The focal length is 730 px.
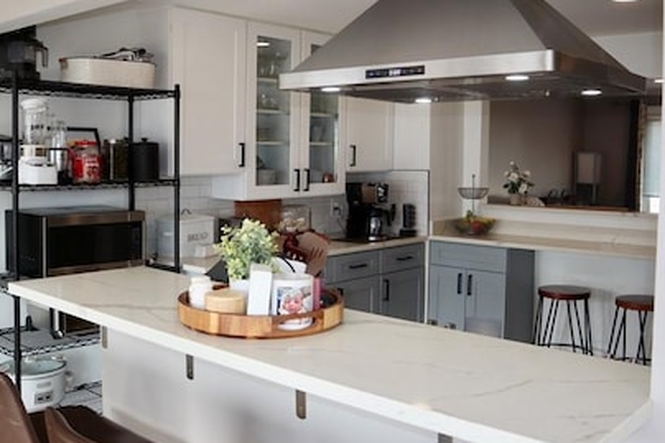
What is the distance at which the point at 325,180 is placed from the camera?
468cm

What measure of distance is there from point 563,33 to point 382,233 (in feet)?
10.2

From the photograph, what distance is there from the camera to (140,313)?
6.84 ft

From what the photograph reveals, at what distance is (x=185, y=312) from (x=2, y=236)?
7.15 feet

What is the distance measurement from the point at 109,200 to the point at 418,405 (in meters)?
2.92

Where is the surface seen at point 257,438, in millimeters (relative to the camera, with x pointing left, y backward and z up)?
(223, -2191, -642)

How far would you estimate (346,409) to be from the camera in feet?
6.38

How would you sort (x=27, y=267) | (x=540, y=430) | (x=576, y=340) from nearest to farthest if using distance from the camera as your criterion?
1. (x=540, y=430)
2. (x=27, y=267)
3. (x=576, y=340)

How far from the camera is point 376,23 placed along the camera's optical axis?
6.77ft

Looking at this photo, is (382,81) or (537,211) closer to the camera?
(382,81)

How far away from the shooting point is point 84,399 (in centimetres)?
388

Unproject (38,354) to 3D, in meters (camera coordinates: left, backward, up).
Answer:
(1.48, -3.66, -0.67)

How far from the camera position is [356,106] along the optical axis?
482cm

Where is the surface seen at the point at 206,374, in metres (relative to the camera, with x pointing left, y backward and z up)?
(0.40, -2.34, -0.49)

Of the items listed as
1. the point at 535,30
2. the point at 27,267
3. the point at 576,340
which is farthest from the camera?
the point at 576,340

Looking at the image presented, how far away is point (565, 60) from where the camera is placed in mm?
1716

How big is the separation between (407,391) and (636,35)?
3924mm

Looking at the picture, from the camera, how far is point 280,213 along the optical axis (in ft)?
15.2

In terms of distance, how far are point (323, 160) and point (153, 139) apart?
127 cm

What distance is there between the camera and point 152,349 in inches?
101

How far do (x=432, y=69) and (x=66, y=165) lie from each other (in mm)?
2221

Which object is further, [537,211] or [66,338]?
[537,211]

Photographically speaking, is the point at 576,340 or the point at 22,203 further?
the point at 576,340
